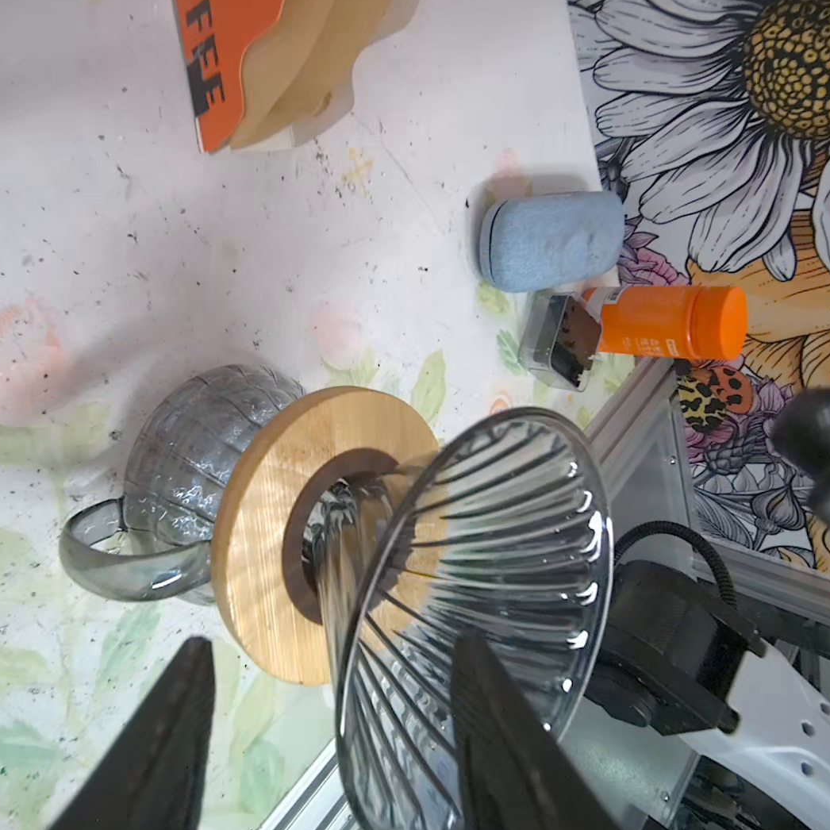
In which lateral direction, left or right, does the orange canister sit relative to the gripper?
right
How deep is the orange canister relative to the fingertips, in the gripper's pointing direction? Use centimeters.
31.3
